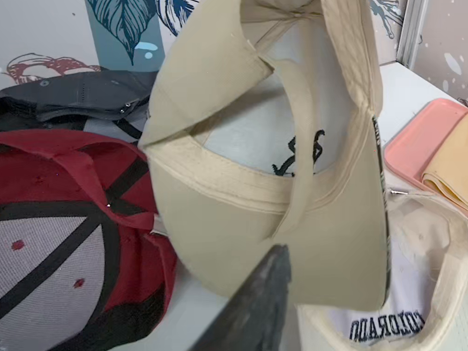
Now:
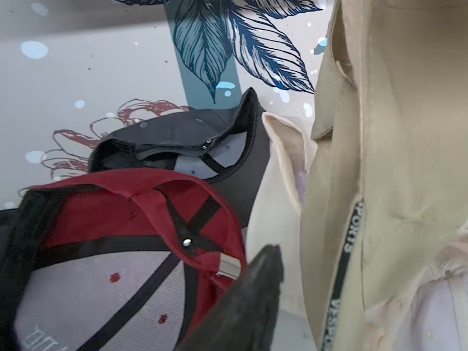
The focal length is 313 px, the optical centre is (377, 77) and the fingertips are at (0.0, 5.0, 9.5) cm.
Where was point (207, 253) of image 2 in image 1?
[137, 214]
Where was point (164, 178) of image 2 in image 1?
[88, 140]
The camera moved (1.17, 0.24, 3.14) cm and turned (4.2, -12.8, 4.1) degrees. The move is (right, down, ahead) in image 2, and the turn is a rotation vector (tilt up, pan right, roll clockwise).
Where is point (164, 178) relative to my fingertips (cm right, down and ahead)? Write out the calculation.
In image 1: (88, 140)
Lens distortion: small
Corrected for the turn = (88, 140) rotated by (-4.2, 12.8, -4.1) degrees = (198, 168)
Disparity in x = 198 - 164 = 34 px
Pixels from centre = 198 - 377 = -179 px
Depth = (focal length × move right - pixels from centre × move ahead) / disparity = (313 × 1.17 - (-179) × 3.14) / 34 = (366.21 - (-562.06)) / 34 = 928.27 / 34 = 27.3 cm
Right of the camera ≈ -18.6 cm
Down from the camera ≈ 8.3 cm
Offset = (right, down, depth) - fingertips = (-18.6, 8.3, 27.3) - (0.0, 5.0, 9.5) = (-18.6, 3.3, 17.8) cm
Between the fingers? no
